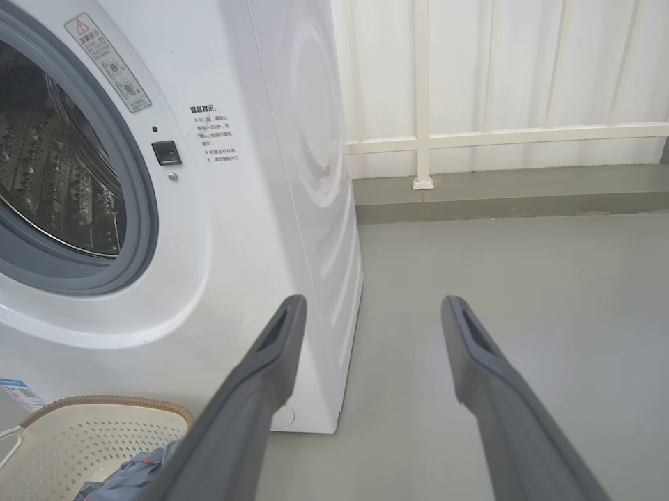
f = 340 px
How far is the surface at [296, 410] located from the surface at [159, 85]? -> 42.1 centimeters
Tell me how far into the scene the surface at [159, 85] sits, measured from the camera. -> 27.6 centimeters
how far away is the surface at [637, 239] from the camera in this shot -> 83.5 centimeters
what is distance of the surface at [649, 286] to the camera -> 68.7 centimeters
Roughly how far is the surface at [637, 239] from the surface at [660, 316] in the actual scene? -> 31.9 centimeters
